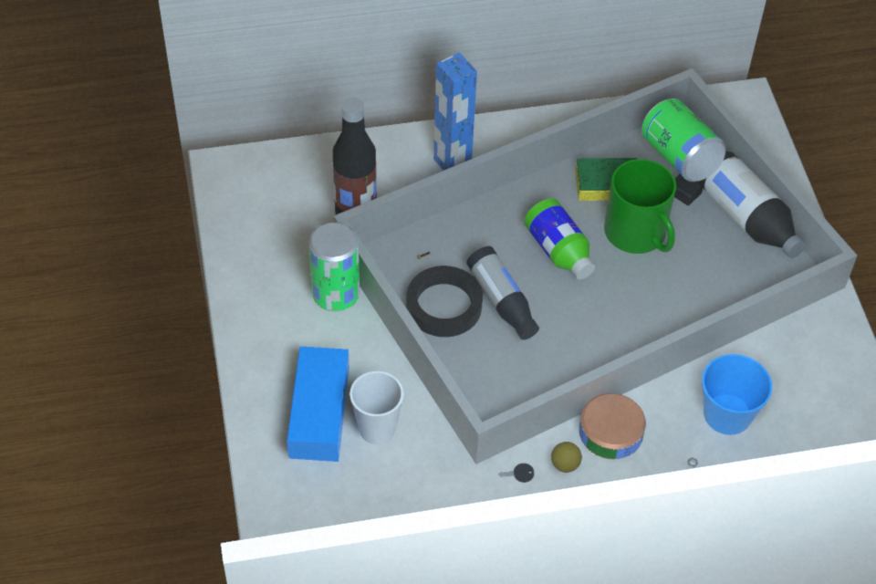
distance from camera to the bottle at x=753, y=205 in feet? Roughly is fine. Format: JSON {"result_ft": 8}
Does the mug at x=641, y=222 sit beyond the 5 feet mark from the camera? Format: JSON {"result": true}
How far is the point at x=178, y=260 from the cup at x=377, y=405 in feet? Roughly is fine. Format: JSON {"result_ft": 4}
